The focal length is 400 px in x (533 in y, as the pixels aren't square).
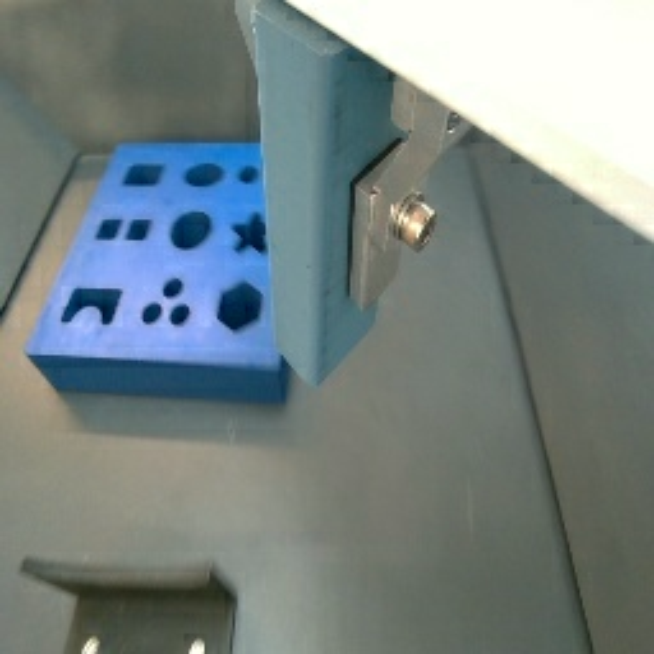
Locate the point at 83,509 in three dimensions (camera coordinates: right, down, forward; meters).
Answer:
(-0.199, 0.115, 0.333)

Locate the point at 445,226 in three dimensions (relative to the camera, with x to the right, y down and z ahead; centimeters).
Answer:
(14.7, -8.8, 46.2)

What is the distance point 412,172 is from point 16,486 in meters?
0.400

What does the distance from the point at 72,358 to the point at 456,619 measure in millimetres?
348

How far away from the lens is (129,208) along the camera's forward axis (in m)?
0.424

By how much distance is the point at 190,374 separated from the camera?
0.347 meters

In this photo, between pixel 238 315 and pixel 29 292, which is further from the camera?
pixel 29 292

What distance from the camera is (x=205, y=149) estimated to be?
464 mm

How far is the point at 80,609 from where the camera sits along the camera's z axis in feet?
0.958

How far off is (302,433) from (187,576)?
136 mm

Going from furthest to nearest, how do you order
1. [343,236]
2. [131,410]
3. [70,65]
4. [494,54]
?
[70,65] → [131,410] → [343,236] → [494,54]

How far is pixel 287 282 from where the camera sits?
13.2 cm

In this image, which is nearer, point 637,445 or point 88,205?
point 637,445

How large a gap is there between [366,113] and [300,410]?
0.941 feet

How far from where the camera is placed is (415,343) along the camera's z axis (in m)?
0.392

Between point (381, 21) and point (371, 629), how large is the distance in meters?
0.296

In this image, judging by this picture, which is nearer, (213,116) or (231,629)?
(231,629)

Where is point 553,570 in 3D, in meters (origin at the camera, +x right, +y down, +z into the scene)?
(0.176, 0.138, 0.297)

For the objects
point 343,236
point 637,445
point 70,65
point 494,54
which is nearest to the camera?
point 494,54

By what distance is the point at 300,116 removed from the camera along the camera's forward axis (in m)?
0.094

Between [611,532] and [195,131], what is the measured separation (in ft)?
1.783

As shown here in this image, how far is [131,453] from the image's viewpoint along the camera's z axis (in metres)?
0.353

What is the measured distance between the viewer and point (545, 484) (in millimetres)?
326
